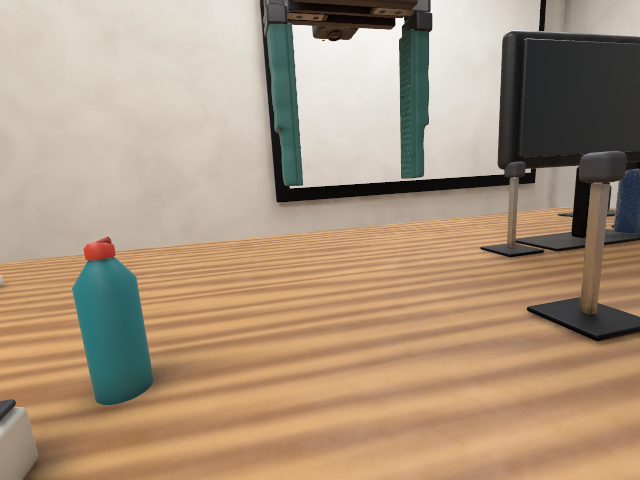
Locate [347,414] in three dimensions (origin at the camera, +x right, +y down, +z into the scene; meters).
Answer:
(0.027, 0.170, 0.320)

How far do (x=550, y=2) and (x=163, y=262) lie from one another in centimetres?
364.1

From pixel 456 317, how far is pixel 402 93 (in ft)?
1.282

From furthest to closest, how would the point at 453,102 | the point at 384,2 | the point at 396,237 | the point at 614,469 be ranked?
the point at 453,102
the point at 396,237
the point at 614,469
the point at 384,2

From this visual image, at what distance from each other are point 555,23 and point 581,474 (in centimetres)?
374.6

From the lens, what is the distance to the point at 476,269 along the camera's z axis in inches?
29.84

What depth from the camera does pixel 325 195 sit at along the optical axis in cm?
251.2

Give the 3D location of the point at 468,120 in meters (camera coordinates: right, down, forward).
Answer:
(1.207, -0.971, 2.665)

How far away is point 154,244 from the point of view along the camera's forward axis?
91.23 inches

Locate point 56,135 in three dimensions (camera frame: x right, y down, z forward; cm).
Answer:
(-166.5, -66.0, 207.2)

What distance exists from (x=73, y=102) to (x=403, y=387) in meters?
2.583

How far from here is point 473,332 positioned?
46.6 cm

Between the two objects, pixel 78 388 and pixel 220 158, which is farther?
pixel 220 158

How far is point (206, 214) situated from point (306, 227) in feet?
2.449

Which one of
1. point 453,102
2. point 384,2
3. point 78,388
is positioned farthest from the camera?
point 453,102

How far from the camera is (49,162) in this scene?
6.844 ft

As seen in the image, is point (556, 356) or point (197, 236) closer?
point (556, 356)

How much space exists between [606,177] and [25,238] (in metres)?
2.840

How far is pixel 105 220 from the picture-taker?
2.217m

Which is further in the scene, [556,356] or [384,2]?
[556,356]

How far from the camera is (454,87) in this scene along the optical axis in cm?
258.8

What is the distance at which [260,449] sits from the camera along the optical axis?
0.933ft

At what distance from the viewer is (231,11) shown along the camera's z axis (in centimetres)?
219.7
